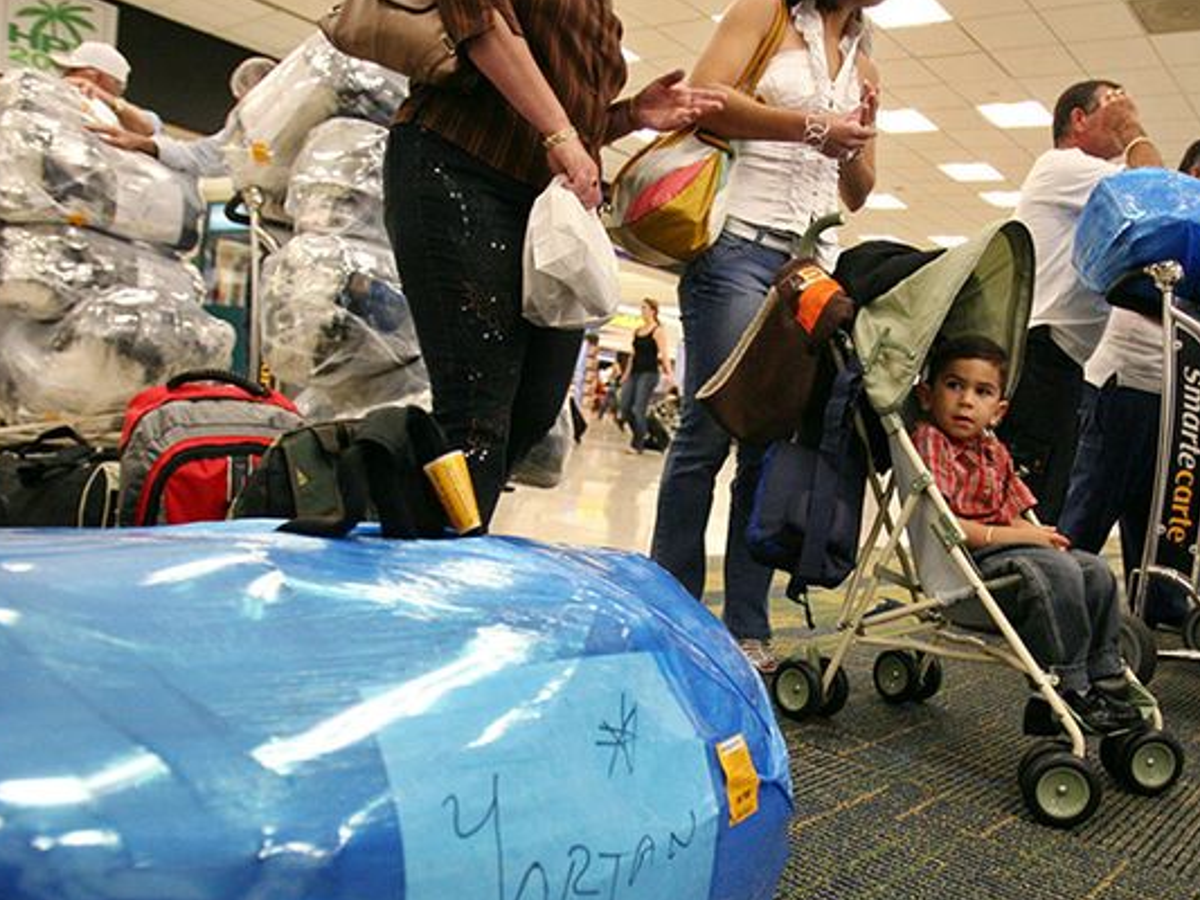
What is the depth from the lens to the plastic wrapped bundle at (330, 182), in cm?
280.1
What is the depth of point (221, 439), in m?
1.43
